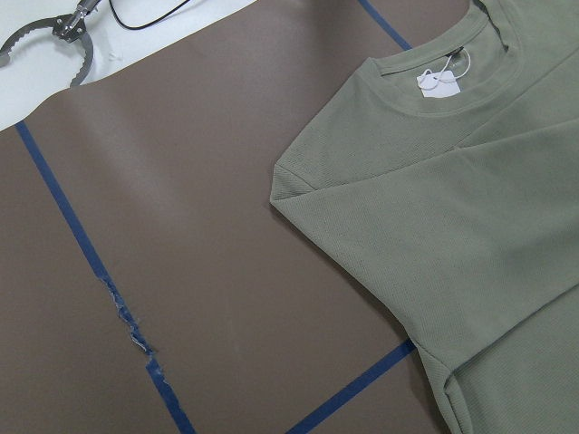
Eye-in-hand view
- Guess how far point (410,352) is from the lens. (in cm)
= 35.8
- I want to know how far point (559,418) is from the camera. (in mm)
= 335
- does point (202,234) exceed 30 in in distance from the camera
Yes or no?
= no
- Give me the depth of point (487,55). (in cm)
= 47.3
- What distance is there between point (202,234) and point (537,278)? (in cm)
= 30.6
